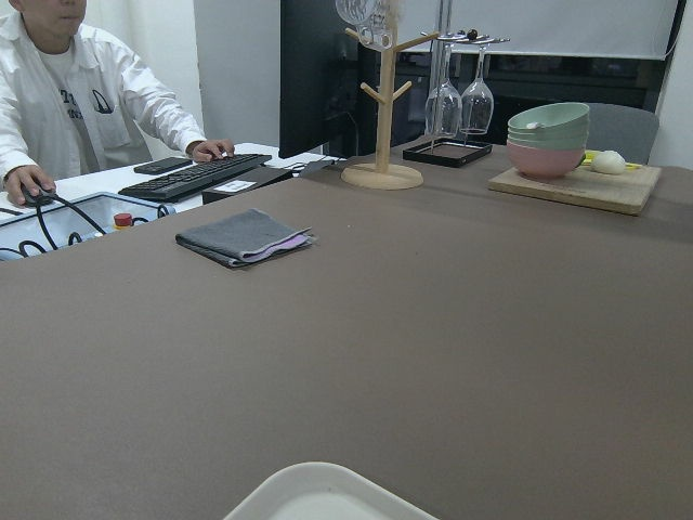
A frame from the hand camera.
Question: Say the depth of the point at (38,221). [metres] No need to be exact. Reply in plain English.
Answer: In camera coordinates, the point at (38,221) has a depth of 0.88 metres.

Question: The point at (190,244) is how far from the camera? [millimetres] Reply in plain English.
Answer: Relative to the camera, the point at (190,244) sits at a depth of 595 millimetres.

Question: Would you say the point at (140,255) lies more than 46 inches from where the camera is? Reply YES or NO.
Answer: NO

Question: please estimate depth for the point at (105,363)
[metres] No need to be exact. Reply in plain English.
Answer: The camera sees the point at (105,363) at a depth of 0.38 metres.

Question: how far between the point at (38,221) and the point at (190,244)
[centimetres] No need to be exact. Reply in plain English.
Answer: The real-world distance between the point at (38,221) and the point at (190,244) is approximately 46 centimetres.

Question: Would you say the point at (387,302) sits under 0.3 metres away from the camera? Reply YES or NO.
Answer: NO

